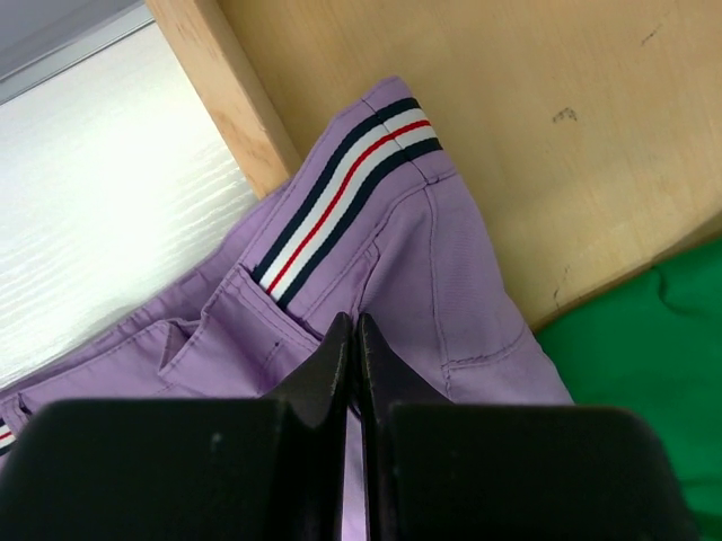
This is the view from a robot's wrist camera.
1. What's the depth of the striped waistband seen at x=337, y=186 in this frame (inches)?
About 6.8 in
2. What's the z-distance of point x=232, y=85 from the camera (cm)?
About 16.0 cm
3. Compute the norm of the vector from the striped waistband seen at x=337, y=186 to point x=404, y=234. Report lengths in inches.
About 1.3 in
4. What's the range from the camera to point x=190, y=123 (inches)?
About 8.3 in
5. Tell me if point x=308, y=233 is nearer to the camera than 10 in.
Yes
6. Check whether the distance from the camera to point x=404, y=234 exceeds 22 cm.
No
